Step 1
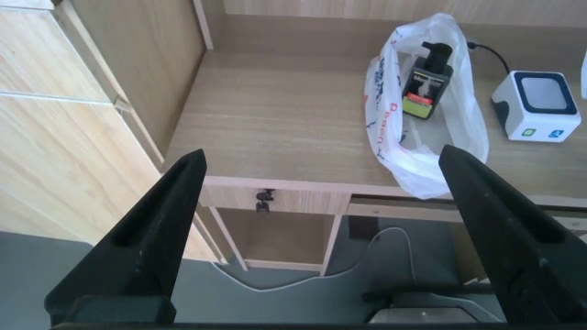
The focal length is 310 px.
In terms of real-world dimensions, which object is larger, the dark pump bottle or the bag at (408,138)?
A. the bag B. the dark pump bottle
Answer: A
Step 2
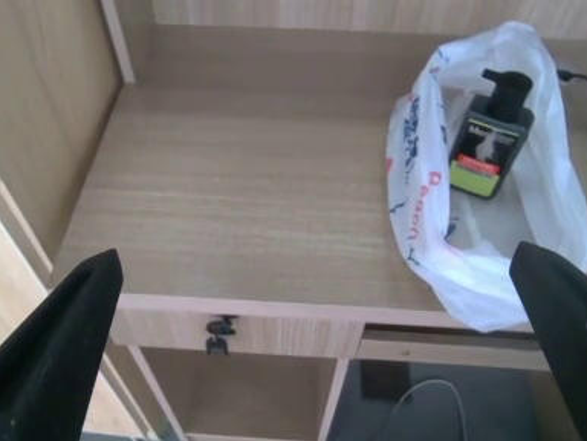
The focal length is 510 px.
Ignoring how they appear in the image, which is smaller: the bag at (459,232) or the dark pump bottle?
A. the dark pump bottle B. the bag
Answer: A
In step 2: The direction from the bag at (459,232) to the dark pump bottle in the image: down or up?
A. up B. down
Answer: A
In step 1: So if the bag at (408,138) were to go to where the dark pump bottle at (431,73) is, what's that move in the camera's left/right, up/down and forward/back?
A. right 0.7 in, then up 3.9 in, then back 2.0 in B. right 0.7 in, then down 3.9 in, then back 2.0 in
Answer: A
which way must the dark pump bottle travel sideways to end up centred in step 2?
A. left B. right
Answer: A
